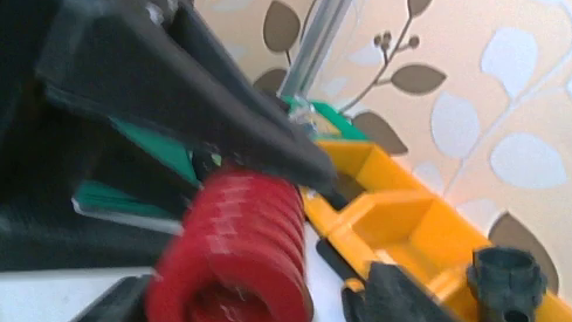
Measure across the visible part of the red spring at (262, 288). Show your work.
Actual span ~ 2.3 cm
Edges: (175, 240), (311, 316)
Apparent span = sqrt((311 - 175)**2 + (316 - 240)**2) = 156 px
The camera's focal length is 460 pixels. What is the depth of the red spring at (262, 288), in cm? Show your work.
Distance from the camera = focal length * actual span / apparent span = 460 * 2.3 / 156 = 6.8 cm
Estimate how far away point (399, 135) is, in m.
0.650
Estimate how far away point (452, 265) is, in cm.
56.9
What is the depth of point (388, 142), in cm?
66.4
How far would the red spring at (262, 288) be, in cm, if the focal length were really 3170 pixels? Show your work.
Distance from the camera = focal length * actual span / apparent span = 3170 * 2.3 / 156 = 46.7 cm
